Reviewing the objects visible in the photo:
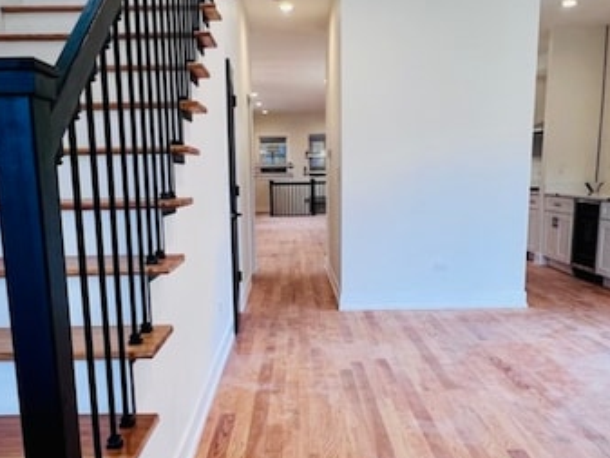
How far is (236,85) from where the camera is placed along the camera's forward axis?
4787mm

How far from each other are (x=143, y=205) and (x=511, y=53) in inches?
154

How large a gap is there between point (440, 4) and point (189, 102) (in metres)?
3.25

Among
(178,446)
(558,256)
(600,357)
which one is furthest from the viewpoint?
(558,256)

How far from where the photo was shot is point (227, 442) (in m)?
2.40

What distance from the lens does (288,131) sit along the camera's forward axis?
16.4m

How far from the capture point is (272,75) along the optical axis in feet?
32.4

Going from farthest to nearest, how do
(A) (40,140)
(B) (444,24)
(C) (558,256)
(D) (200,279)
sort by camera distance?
(C) (558,256)
(B) (444,24)
(D) (200,279)
(A) (40,140)

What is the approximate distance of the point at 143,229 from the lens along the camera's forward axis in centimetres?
179

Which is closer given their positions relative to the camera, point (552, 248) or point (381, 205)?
point (381, 205)

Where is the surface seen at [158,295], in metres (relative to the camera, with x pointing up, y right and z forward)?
(-0.21, -0.46, 1.78)

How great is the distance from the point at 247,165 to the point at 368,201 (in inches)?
62.1

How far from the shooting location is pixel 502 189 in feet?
16.0

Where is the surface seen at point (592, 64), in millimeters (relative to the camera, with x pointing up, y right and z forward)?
(1795, 3183, 6603)

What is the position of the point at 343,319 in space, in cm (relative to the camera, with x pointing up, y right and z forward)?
(-74, 31, 457)

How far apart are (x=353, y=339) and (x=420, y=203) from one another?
4.79ft

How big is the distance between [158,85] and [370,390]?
75.6 inches

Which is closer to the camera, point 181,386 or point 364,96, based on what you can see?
point 181,386

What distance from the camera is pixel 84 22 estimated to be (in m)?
1.17

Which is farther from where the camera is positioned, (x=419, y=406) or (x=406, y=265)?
(x=406, y=265)

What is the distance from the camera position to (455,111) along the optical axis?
190 inches

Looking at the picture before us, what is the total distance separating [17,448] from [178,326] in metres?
0.92

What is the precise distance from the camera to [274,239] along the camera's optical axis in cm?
983
